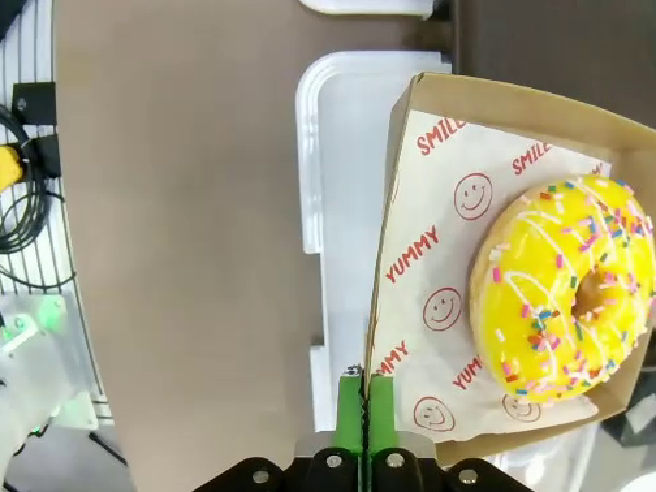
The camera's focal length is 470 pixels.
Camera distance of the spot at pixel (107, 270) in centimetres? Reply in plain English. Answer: Maybe 46.2 cm.
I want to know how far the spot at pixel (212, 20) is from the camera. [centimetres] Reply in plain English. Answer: 40.0 cm, roughly.
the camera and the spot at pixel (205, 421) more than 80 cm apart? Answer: No
